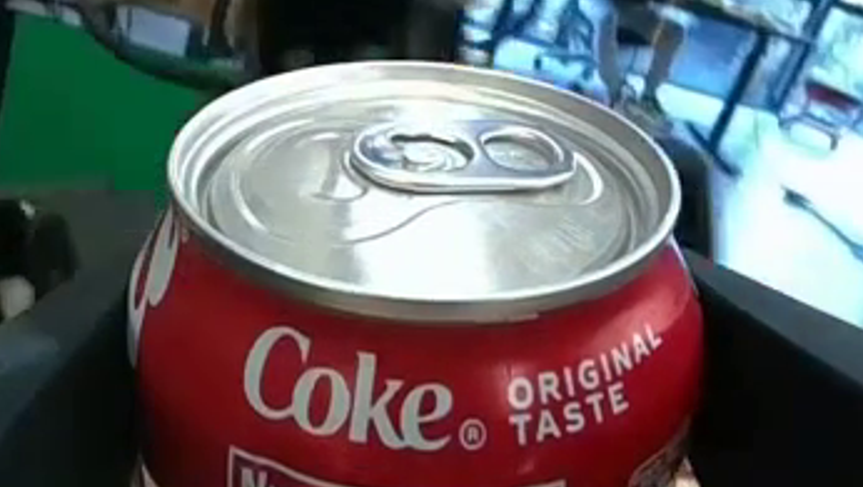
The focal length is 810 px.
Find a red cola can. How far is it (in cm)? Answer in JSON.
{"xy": [417, 330], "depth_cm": 6.9}
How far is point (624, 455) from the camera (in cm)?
7.5
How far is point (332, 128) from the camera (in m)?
0.093
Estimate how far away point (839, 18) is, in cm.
403.9
